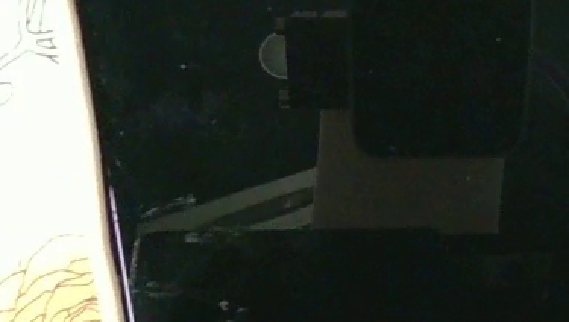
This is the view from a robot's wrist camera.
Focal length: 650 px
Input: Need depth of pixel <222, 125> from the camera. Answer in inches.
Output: roughly 3.4 in
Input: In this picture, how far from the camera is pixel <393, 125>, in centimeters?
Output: roughly 8.1 cm
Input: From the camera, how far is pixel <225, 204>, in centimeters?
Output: roughly 8.6 cm
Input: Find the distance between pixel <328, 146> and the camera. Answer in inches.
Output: roughly 3.3 in
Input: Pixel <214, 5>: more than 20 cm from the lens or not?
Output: no
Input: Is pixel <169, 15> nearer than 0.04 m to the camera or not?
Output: no
